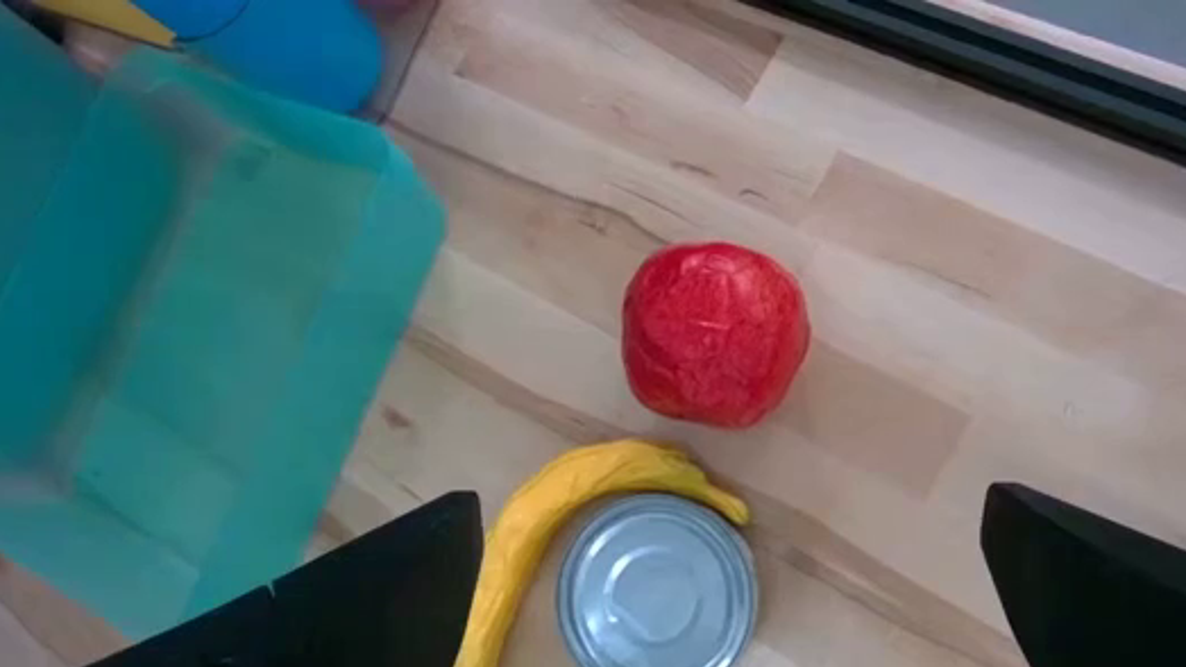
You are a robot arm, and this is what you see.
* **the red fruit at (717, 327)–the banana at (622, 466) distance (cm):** 8.2
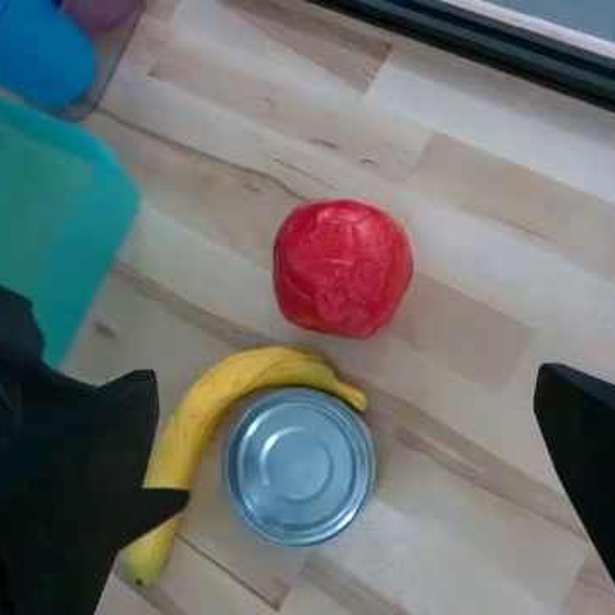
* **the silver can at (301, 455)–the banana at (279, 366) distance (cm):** 5.2
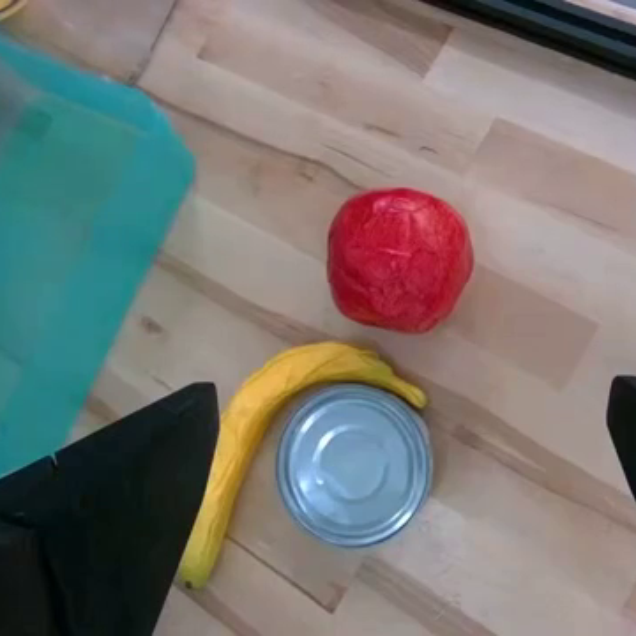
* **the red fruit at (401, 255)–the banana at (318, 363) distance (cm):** 8.5
